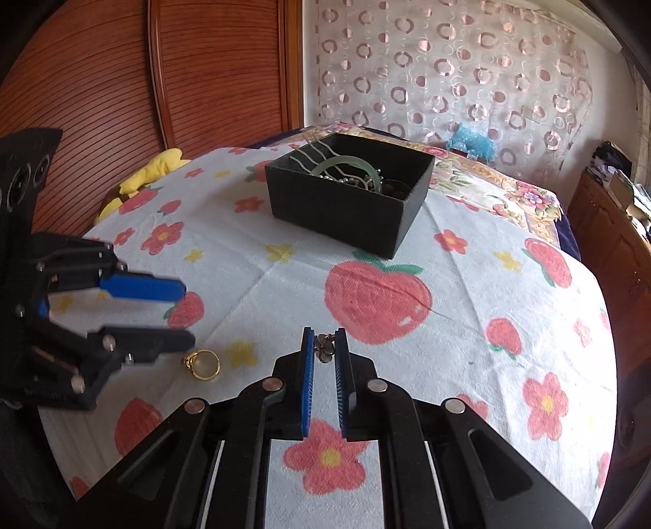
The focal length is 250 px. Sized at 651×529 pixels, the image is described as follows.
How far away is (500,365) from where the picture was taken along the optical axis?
0.13 m

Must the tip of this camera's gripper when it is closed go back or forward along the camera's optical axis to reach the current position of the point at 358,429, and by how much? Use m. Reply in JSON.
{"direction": "back", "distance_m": 0.061}

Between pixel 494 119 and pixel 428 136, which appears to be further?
pixel 428 136

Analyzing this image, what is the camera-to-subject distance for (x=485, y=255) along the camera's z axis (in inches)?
8.12

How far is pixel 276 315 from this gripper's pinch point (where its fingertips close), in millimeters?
51

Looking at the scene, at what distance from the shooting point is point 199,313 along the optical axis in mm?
167

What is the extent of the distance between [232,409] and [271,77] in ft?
4.52

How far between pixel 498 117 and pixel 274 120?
62.91 inches

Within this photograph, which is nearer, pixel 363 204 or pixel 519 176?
pixel 363 204

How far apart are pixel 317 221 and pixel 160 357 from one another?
0.549 ft

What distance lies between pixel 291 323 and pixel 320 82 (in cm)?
234.7

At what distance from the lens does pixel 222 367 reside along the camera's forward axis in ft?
0.46

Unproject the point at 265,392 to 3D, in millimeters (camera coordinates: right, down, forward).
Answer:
(-19, 38, 74)

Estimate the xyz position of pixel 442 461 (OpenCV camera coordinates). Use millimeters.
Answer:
(35, 55, 53)

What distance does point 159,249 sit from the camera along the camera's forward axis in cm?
21.7

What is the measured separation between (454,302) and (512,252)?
117mm

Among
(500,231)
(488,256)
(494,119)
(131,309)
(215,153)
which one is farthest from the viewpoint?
(494,119)

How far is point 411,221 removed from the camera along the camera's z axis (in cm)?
22.4

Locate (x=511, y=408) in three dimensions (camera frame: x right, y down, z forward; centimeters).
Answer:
(12.1, 8.7, 11.1)

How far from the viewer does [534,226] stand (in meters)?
0.73

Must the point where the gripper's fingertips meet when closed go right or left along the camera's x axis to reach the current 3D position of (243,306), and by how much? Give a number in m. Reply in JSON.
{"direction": "left", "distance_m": 0.059}

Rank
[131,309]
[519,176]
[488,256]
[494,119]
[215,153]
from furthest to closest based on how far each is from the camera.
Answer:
[519,176] > [494,119] > [215,153] > [488,256] > [131,309]

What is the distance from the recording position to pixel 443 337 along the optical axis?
152 millimetres

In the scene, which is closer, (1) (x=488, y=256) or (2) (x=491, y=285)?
(2) (x=491, y=285)

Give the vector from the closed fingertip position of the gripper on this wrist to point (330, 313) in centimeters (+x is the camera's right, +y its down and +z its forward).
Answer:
(0.3, -1.0, 3.8)

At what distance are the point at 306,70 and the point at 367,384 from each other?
2.48 metres

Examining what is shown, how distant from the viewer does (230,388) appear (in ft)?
0.43
